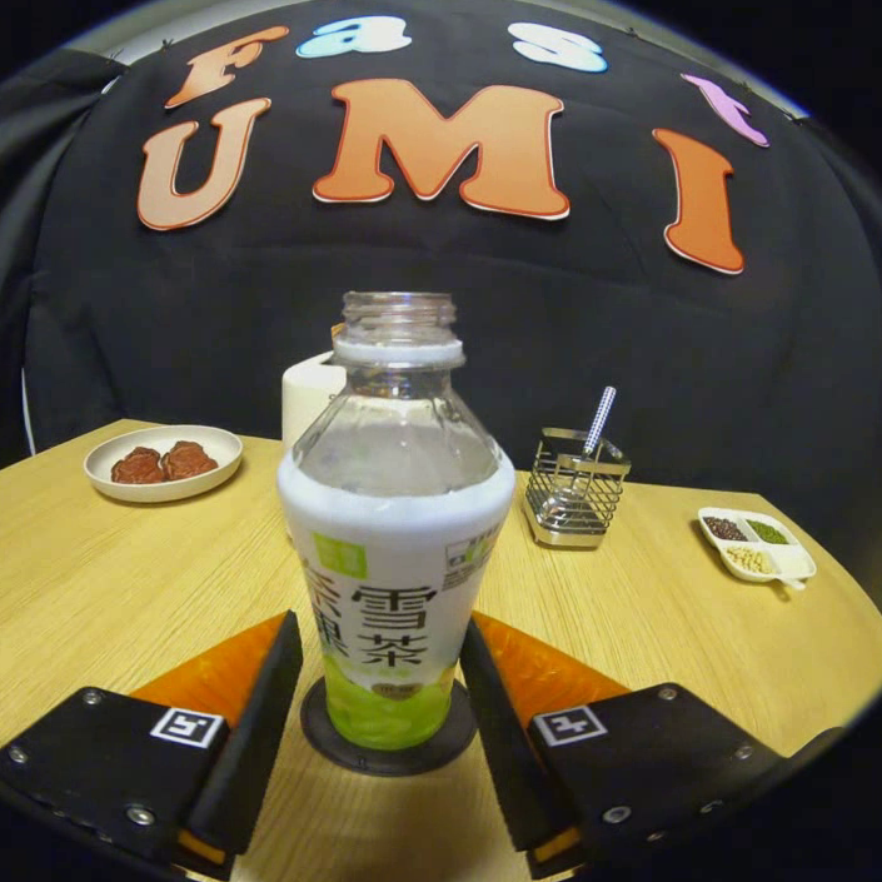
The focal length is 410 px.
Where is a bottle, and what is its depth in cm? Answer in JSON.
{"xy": [397, 477], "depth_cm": 7.9}
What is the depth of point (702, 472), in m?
0.487
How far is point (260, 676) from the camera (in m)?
0.096
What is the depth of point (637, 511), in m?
0.375
